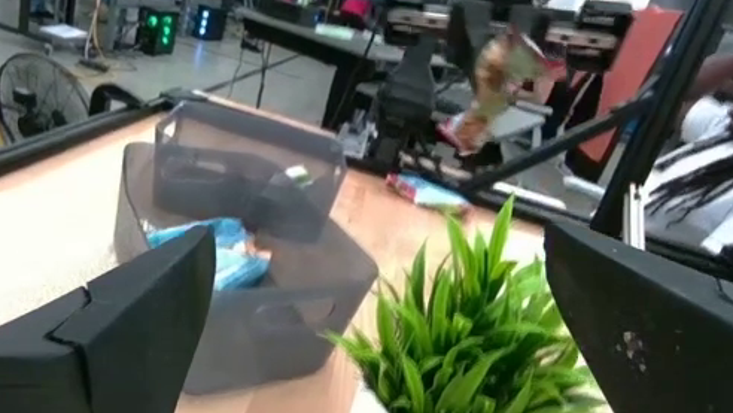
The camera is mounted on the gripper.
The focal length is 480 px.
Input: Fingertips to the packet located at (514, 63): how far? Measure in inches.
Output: around 10.2 in
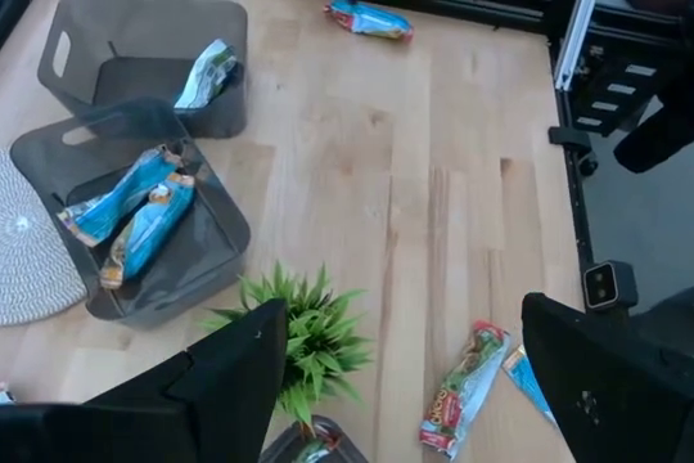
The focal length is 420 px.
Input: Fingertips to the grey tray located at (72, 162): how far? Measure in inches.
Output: around 16.9 in
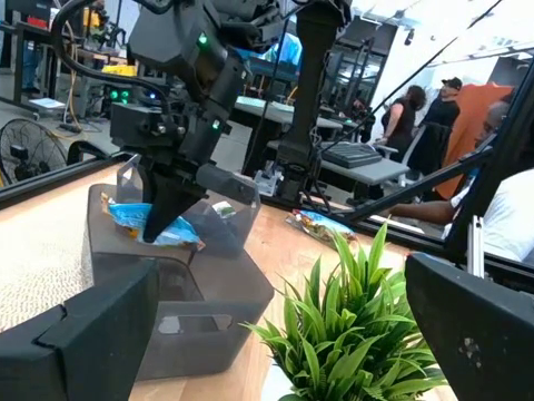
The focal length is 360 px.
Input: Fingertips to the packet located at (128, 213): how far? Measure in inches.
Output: around 11.0 in
